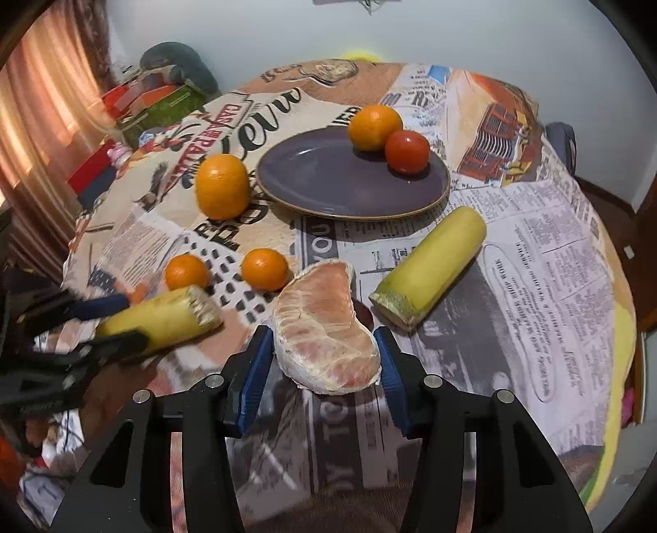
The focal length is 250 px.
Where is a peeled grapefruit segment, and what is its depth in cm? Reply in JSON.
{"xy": [325, 348], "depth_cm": 10.6}
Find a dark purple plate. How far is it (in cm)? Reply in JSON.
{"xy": [315, 173], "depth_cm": 25.2}
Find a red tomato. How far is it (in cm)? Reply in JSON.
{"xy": [407, 149], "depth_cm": 21.2}
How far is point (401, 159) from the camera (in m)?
0.220
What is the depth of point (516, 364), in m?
0.122
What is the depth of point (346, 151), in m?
0.273
